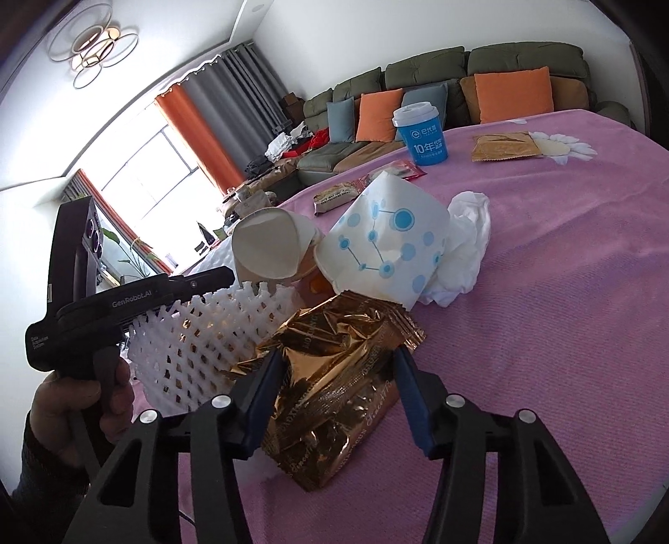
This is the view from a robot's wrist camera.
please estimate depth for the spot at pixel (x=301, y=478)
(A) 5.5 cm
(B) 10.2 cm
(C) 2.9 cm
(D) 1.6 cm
(B)
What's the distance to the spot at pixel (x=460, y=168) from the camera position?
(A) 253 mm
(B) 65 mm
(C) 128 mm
(A)
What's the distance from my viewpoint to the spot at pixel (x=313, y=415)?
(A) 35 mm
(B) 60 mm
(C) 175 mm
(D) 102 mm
(D)
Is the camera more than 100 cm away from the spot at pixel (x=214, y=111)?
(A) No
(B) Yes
(B)
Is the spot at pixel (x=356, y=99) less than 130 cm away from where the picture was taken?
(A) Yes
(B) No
(B)
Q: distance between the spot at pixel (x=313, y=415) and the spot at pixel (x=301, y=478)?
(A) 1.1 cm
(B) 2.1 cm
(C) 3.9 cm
(C)
